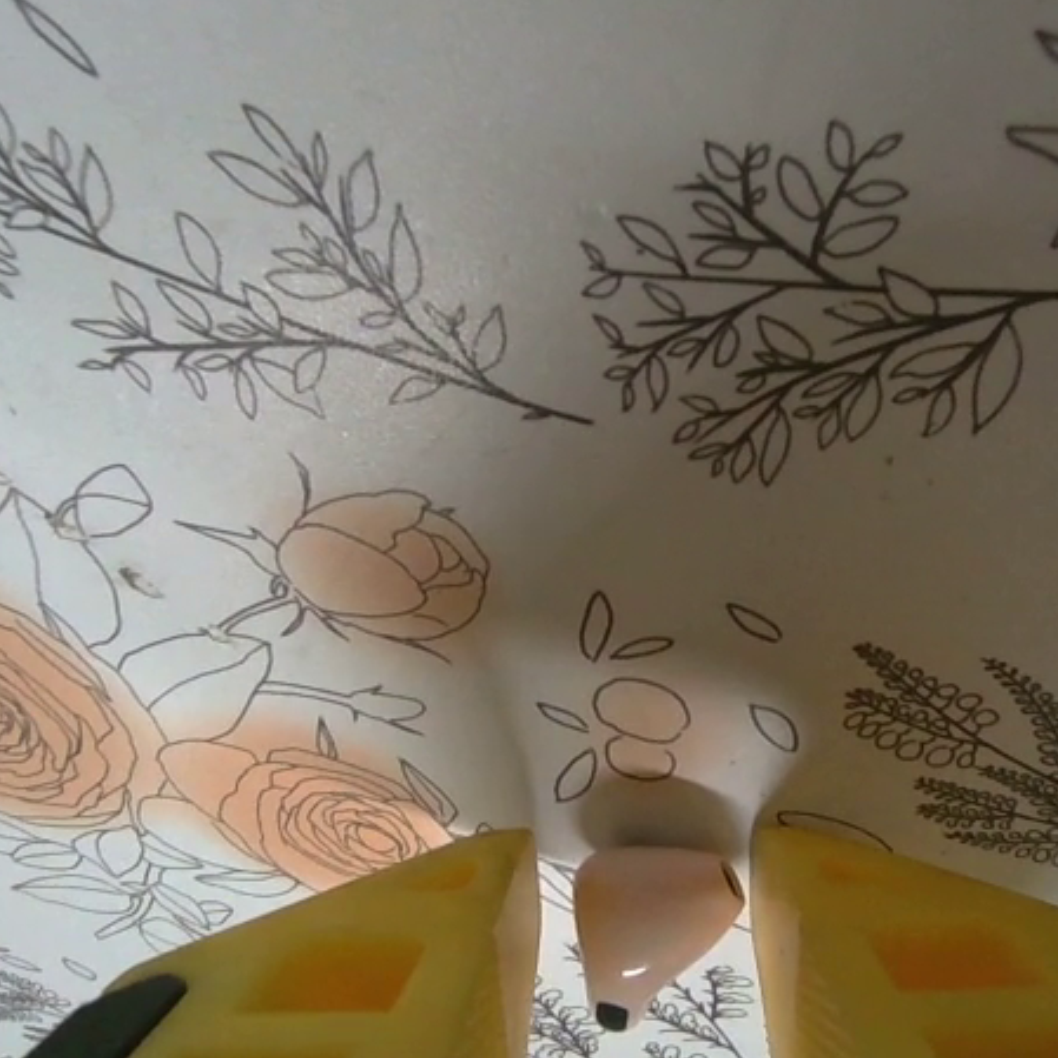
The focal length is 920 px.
How far from the camera would you say the earbud located at [653, 906] is? Measure in cm. No need to be exact. Just the number.
Answer: 9
